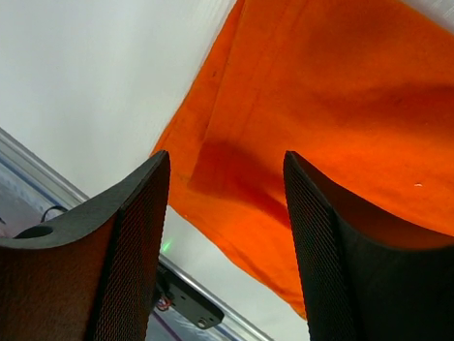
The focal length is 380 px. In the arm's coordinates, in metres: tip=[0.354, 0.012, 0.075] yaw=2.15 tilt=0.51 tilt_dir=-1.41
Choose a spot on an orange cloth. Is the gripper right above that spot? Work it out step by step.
Orange cloth: pixel (322, 68)
Spot straight below the gripper: (281, 82)
Offset right in the image: about 0.019 m
Offset up in the image: about 0.014 m
Image right, in the arm's axes = (cos(yaw), sin(yaw)) = (cos(2.15), sin(2.15)) = (-0.547, 0.837)
Image up, in the arm's axes = (-sin(yaw), cos(yaw)) = (-0.837, -0.547)
Move = offset right * image right + offset up * image up = 0.019 * (-0.547, 0.837) + 0.014 * (-0.837, -0.547) = (-0.022, 0.008) m
Target = tip + move = (0.354, 0.012) + (-0.022, 0.008) = (0.332, 0.020) m
Distance to move = sqrt((-0.022)^2 + 0.008^2) = 0.023 m
Lined up (within 0.02 m)? 0.023 >= 0.02, so no
